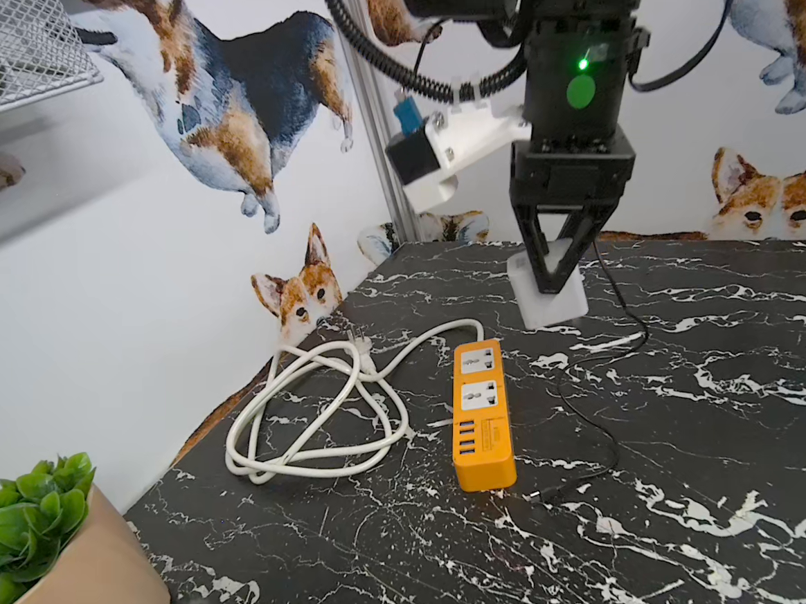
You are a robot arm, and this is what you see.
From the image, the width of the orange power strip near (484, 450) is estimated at 0.047 metres.
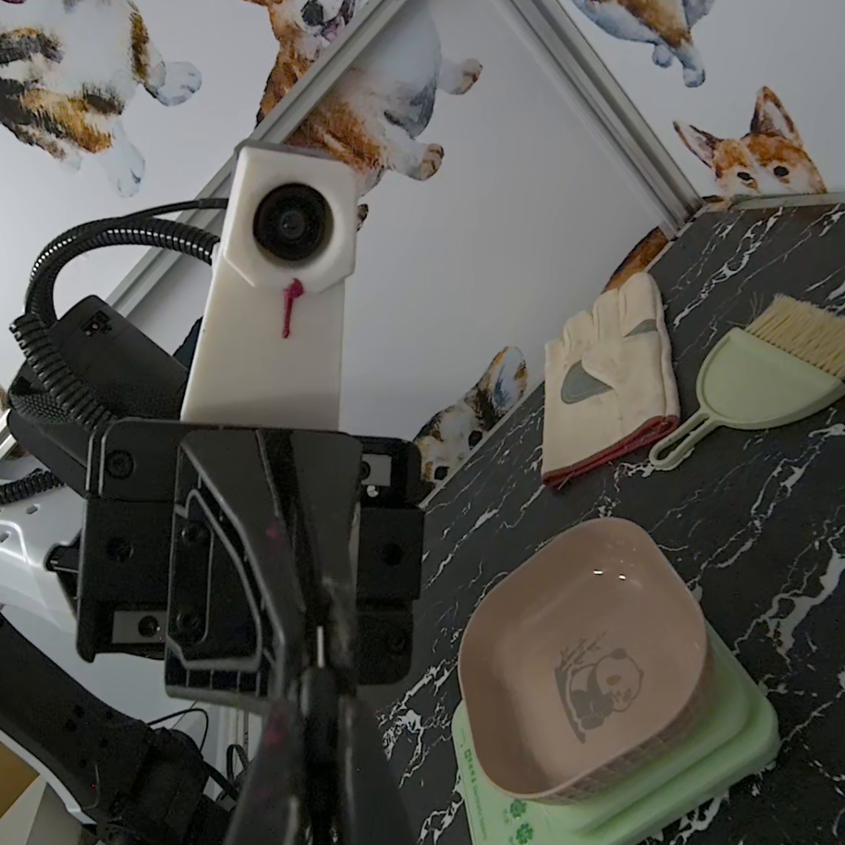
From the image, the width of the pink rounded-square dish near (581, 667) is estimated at 0.144 metres.
